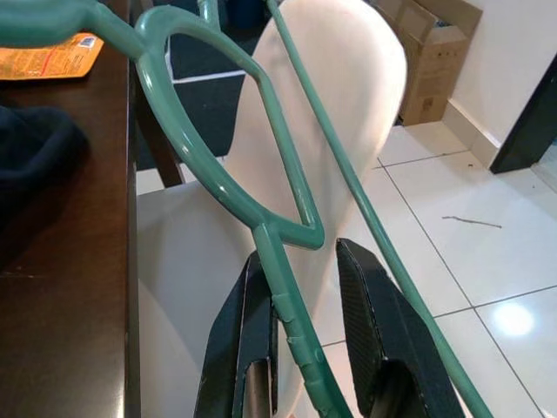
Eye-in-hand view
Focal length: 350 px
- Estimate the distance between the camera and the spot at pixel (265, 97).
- 19.0cm.
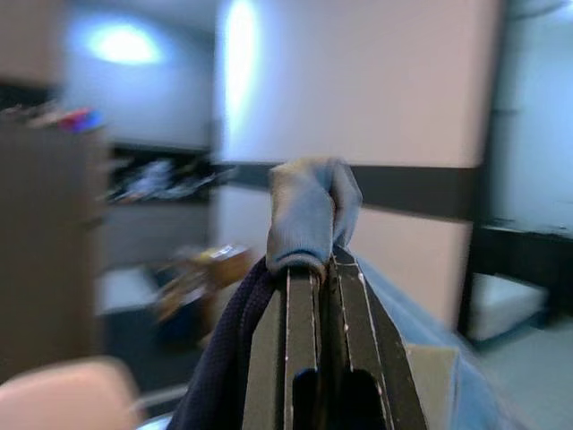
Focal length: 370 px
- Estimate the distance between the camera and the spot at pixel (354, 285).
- 8.5cm.
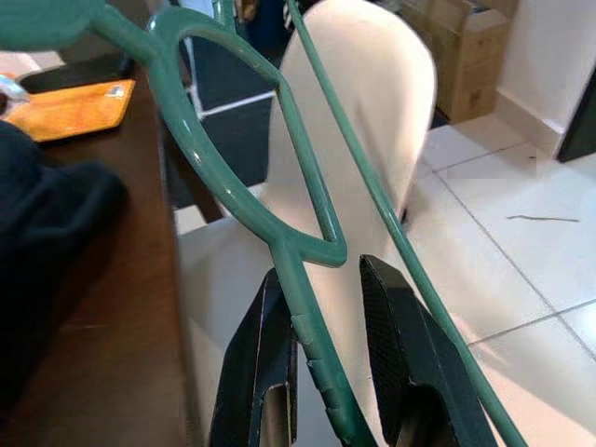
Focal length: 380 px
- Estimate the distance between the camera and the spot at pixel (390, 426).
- 7.3cm.
